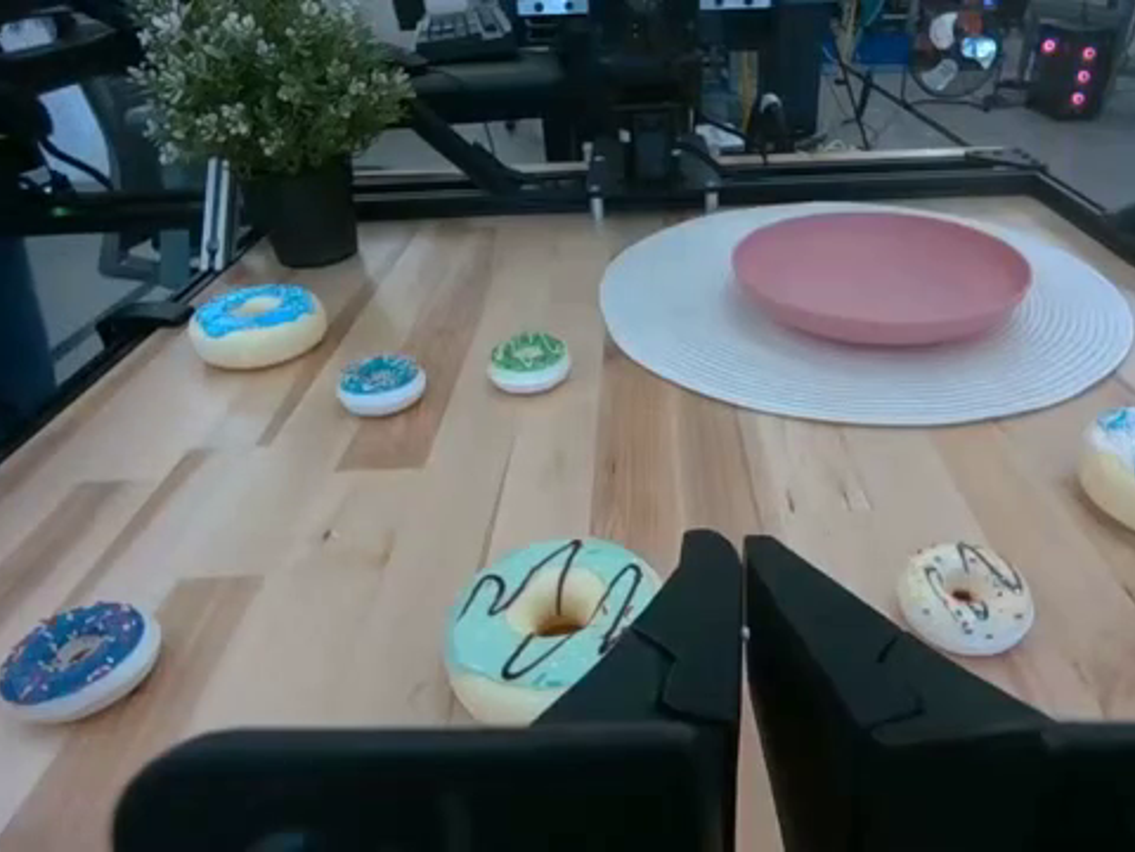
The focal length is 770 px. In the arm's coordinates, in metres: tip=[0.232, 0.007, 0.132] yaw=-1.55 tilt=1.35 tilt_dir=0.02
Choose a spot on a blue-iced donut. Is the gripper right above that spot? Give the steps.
Blue-iced donut: at (81, 661)
Spot straight below the gripper: below the picture
Error right in the picture ≈ -0.217 m
Error up in the picture ≈ 0.100 m
Picture right, in the arm's axes = (cos(yaw), sin(yaw)) = (cos(-1.55), sin(-1.55)) = (0.021, -1.000)
Picture up, in the arm's axes = (-sin(yaw), cos(yaw)) = (1.000, 0.021)
Move = error right × picture right + error up × picture up = -0.217 × (0.021, -1.000) + 0.100 × (1.000, 0.021) = (0.095, 0.219) m
Goal = tip + move = (0.232, 0.007) + (0.095, 0.219) = (0.327, 0.226) m
Distance to move = √(0.095² + 0.219²) = 0.239 m
Lined up (within 0.02 m)? 0.239 ≥ 0.02, so no
